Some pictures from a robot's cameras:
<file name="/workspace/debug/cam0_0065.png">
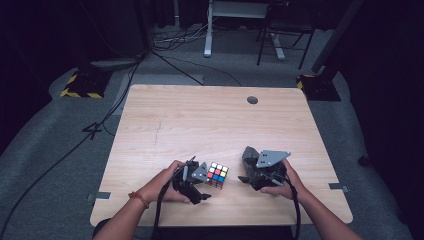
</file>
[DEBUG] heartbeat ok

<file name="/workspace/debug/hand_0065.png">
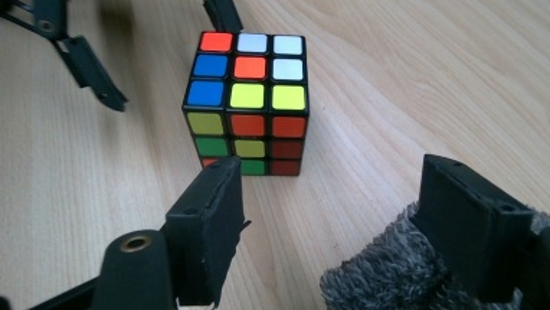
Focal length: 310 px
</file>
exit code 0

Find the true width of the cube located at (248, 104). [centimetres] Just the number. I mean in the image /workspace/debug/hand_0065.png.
5.6

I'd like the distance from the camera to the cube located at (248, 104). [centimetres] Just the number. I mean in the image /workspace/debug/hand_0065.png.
14.0

